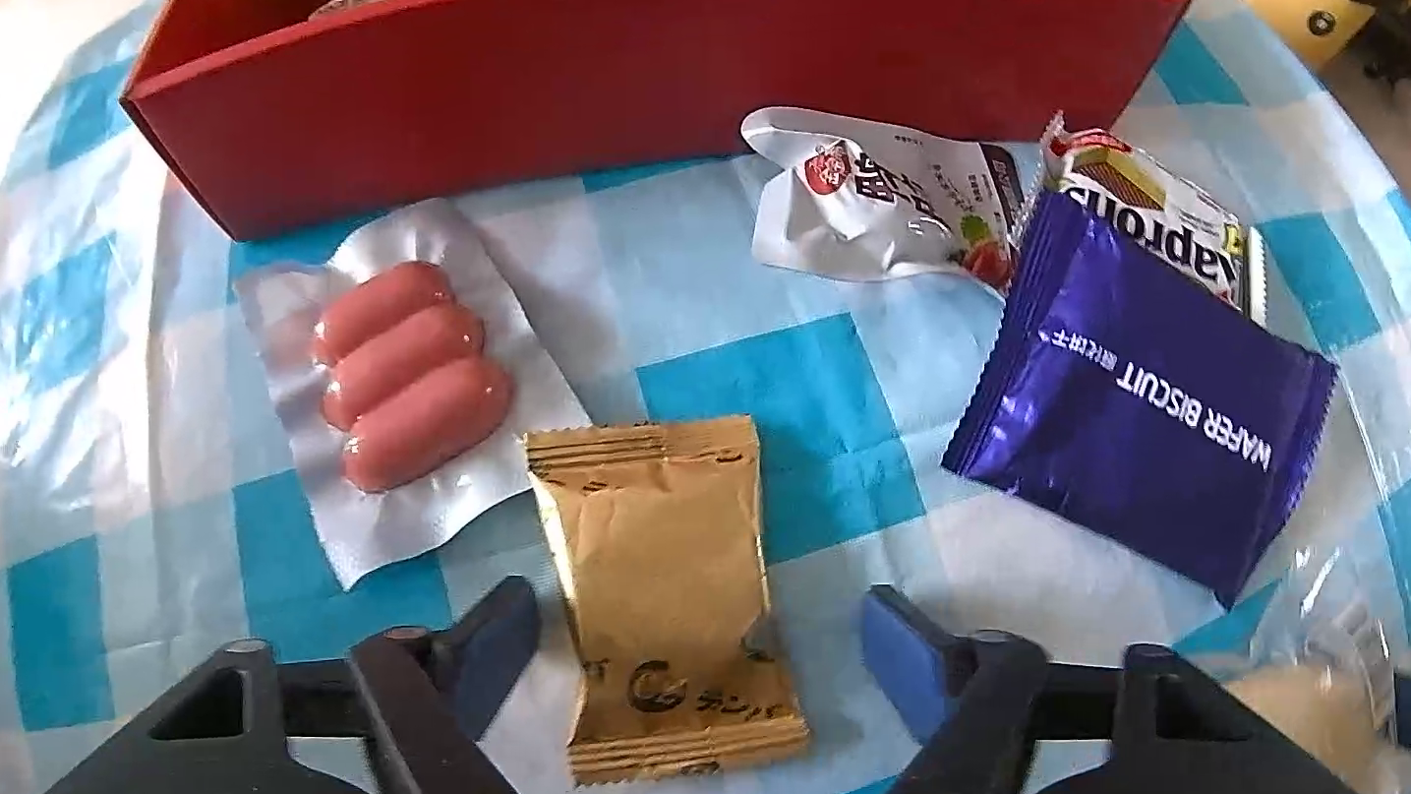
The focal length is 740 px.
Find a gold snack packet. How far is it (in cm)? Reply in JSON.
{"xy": [670, 605], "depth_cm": 14.9}
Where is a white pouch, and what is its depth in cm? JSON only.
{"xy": [866, 202], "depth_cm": 17.0}
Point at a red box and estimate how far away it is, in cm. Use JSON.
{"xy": [611, 93], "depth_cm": 16.7}
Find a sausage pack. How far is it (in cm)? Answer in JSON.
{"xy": [409, 369], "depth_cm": 15.9}
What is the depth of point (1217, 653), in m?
0.156
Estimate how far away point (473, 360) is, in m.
0.161
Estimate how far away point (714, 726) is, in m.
0.144
